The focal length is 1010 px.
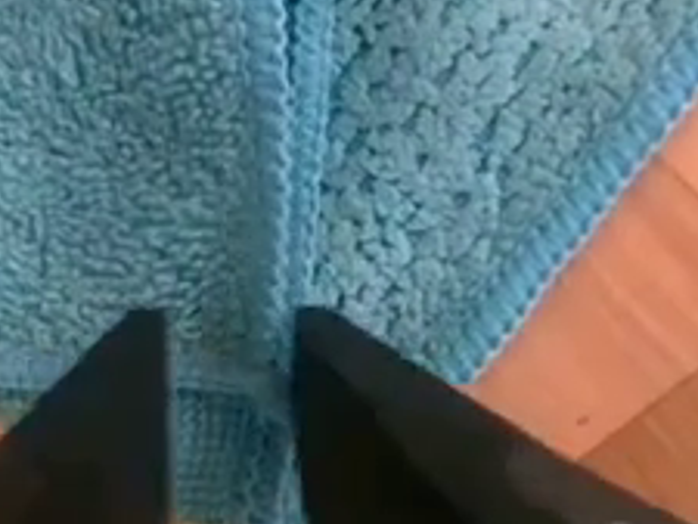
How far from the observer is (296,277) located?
118 mm

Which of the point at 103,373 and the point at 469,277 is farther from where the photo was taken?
the point at 469,277

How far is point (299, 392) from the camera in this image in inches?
3.97

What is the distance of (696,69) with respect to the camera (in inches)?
4.51

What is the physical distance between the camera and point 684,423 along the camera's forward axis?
0.118 metres

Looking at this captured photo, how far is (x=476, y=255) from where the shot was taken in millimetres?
118

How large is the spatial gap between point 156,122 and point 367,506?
55 millimetres

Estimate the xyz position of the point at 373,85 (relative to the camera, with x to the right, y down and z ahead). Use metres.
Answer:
(0.002, -0.021, 0.120)

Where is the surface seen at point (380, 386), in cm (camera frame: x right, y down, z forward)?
(0.2, 1.0, 8.7)

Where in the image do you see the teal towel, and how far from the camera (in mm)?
(66, 20), 120 mm

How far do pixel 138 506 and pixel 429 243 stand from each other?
5.6 centimetres

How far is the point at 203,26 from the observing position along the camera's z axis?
0.370 feet

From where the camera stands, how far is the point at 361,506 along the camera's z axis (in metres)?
0.085

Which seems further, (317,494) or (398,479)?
(317,494)

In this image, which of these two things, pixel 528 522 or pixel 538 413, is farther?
pixel 538 413

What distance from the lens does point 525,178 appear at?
4.63 inches

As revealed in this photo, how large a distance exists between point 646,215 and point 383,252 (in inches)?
1.12

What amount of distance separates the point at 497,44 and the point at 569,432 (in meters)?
0.044
